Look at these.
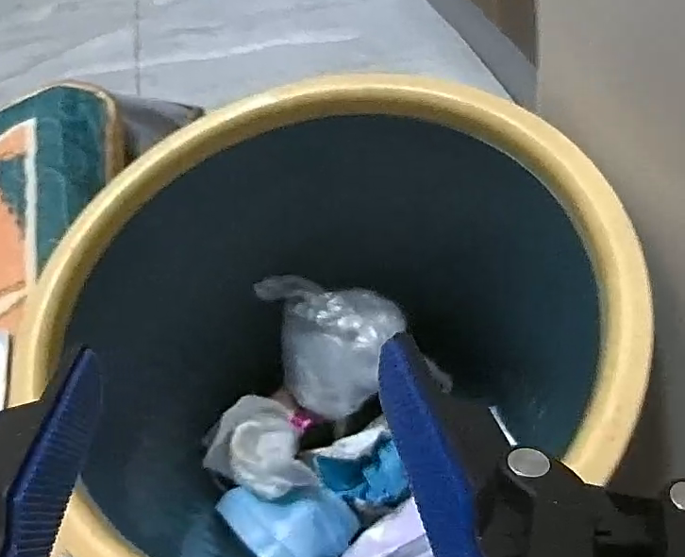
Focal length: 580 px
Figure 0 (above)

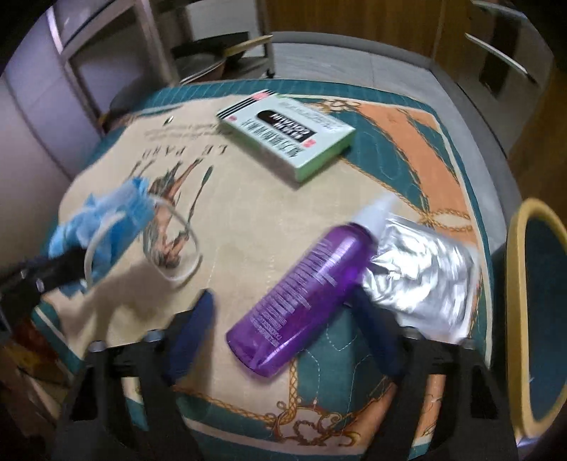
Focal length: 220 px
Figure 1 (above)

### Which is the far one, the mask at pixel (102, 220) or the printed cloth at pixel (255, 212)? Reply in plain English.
Of the mask at pixel (102, 220) and the printed cloth at pixel (255, 212), the more remote from the camera is the printed cloth.

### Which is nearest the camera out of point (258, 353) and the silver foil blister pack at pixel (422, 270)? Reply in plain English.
In this photo, of point (258, 353) and the silver foil blister pack at pixel (422, 270), the one closer to the camera is point (258, 353).

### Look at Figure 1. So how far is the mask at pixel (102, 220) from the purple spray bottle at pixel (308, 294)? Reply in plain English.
The real-world distance between the mask at pixel (102, 220) and the purple spray bottle at pixel (308, 294) is approximately 10.3 centimeters.

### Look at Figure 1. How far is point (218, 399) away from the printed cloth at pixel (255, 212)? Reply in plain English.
Point (218, 399) and the printed cloth at pixel (255, 212) are 12.5 centimeters apart.

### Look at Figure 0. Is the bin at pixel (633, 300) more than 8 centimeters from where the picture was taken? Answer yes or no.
yes

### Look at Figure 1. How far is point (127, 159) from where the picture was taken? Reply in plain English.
The z-distance from the camera to point (127, 159) is 20.1 centimeters.

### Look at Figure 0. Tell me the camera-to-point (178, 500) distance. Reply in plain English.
The camera sees point (178, 500) at a depth of 29.4 centimeters.

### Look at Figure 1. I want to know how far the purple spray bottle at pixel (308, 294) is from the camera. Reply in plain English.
The range from the camera to the purple spray bottle at pixel (308, 294) is 9.7 centimeters.

